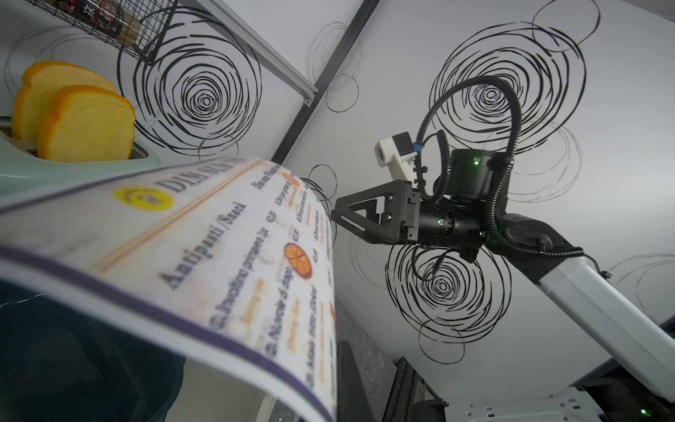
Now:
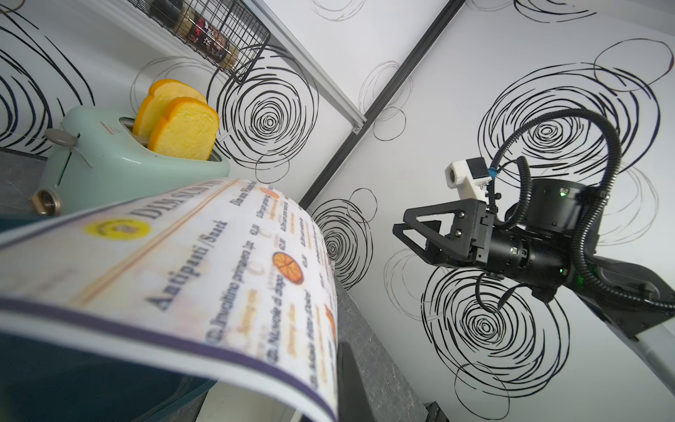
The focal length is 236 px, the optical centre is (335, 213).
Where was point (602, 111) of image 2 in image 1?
[539, 72]
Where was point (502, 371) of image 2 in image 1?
[458, 322]
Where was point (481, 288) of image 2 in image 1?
[437, 252]
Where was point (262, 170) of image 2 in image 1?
[207, 155]
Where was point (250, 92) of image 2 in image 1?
[174, 67]
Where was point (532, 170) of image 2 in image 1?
[475, 136]
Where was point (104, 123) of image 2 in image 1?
out of view
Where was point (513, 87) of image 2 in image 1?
[460, 49]
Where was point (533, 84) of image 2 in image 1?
[478, 46]
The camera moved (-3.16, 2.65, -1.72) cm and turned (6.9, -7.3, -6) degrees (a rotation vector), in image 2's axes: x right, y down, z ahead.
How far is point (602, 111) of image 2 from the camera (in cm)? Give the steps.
Match in image 1: (539, 72)
Lens distortion: small, but non-square pixels can throw off triangulation
Depth ≈ 51.7 cm
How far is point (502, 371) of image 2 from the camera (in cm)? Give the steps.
Match in image 1: (458, 322)
Lens distortion: small, but non-square pixels can throw off triangulation
Depth ≈ 57.3 cm
